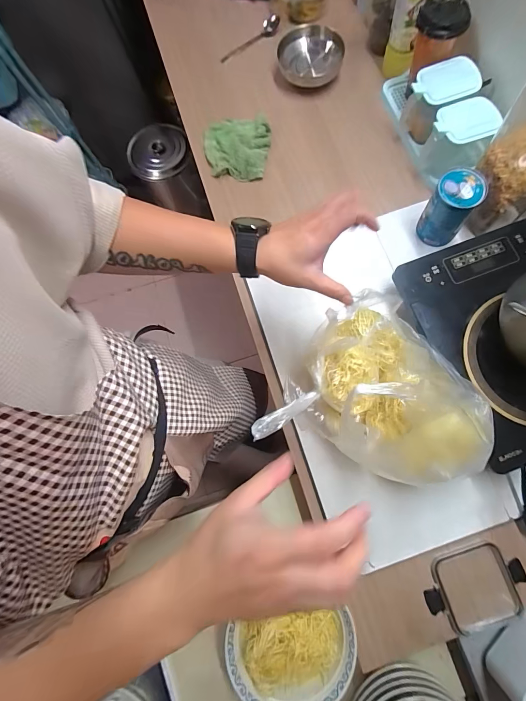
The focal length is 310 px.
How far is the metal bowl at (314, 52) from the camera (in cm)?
69.0
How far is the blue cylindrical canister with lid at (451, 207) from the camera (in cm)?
53.3
